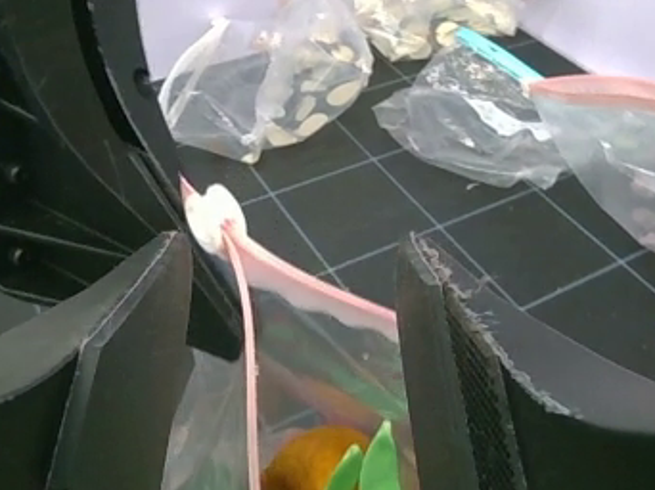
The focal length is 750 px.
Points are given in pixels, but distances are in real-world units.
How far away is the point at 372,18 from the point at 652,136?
35.6cm

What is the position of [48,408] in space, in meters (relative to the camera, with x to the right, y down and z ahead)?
(-0.026, 0.015, 0.071)

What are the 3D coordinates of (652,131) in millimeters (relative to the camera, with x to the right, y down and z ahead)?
(237, -84, 548)

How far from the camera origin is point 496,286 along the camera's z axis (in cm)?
60.4

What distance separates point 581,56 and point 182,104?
47.6cm

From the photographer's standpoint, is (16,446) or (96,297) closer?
(16,446)

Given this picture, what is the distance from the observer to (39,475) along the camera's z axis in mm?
69

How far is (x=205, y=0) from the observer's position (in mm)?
822

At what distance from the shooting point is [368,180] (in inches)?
27.05

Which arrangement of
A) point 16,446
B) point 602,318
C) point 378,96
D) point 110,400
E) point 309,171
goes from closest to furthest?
1. point 16,446
2. point 110,400
3. point 602,318
4. point 309,171
5. point 378,96

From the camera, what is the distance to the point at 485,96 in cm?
75.7

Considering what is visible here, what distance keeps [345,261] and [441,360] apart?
1.668ft

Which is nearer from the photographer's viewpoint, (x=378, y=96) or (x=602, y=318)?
(x=602, y=318)

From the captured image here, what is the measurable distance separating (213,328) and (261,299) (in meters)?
0.017

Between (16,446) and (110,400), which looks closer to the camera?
(16,446)

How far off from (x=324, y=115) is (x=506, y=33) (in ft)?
0.758

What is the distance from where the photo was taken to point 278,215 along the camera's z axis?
650 mm

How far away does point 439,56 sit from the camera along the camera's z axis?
2.611ft

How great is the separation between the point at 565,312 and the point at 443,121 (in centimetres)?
23.5

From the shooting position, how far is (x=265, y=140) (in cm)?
70.1

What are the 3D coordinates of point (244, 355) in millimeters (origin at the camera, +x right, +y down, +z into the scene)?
(-23, 30, 212)

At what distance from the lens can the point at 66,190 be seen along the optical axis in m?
0.203

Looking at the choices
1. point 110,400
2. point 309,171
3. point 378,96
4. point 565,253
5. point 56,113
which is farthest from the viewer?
point 378,96
